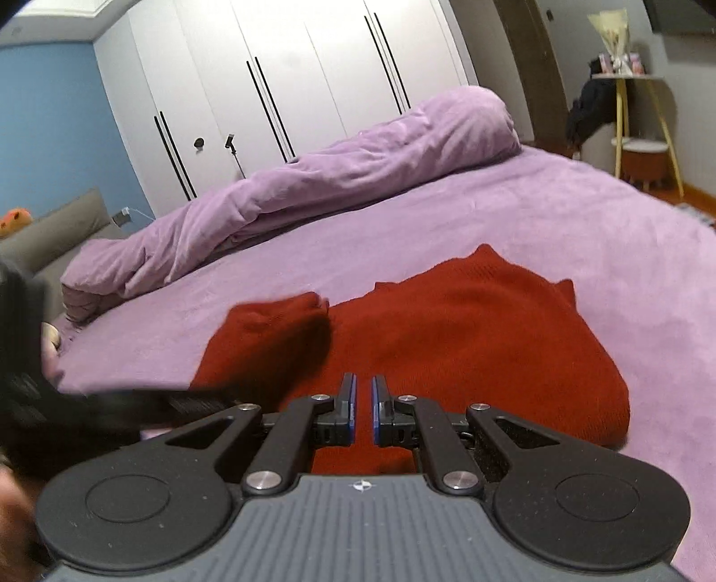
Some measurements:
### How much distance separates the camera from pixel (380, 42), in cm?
154 cm.

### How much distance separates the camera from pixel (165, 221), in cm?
91 cm.

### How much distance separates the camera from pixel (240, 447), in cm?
7 cm.

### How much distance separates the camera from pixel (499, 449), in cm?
6 cm.

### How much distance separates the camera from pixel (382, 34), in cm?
151 cm.

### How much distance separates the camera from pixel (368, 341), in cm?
29 cm.

